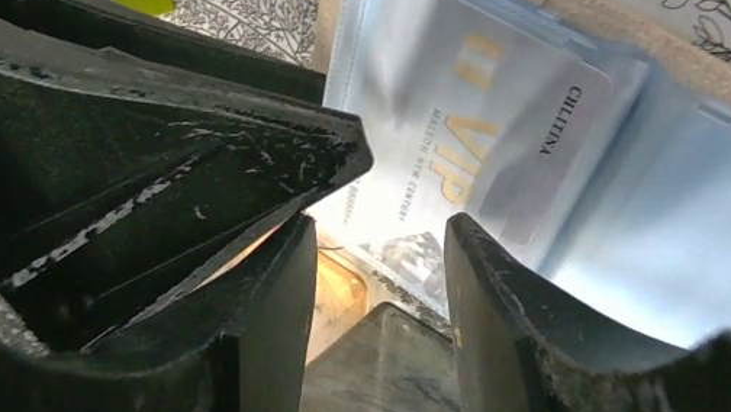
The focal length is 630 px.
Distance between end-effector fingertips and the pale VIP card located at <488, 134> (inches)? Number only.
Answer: 1.3
